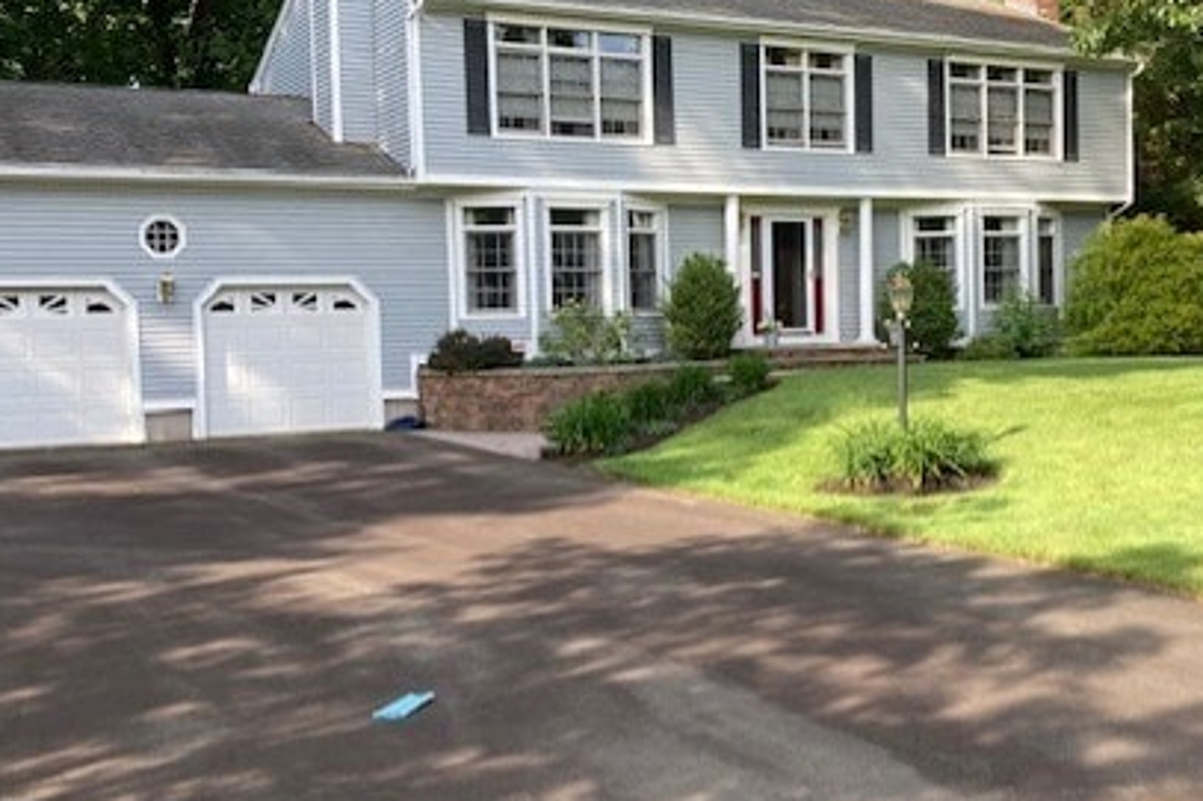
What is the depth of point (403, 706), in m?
5.691
